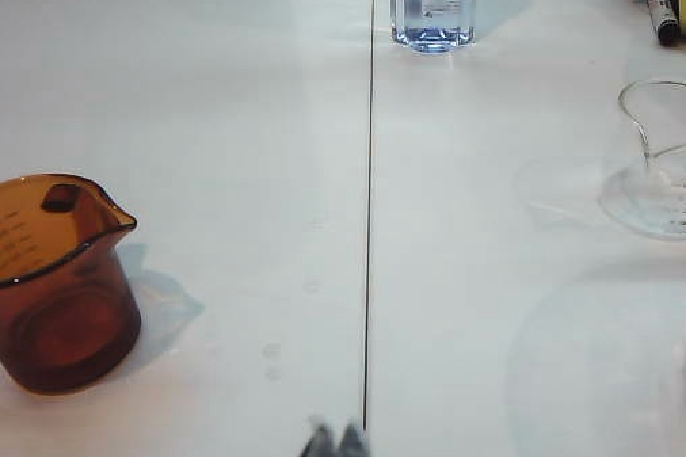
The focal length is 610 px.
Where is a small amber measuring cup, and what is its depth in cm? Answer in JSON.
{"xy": [41, 282], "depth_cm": 19.4}
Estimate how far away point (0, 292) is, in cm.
18.9
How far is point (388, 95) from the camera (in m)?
0.400
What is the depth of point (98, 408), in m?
0.225
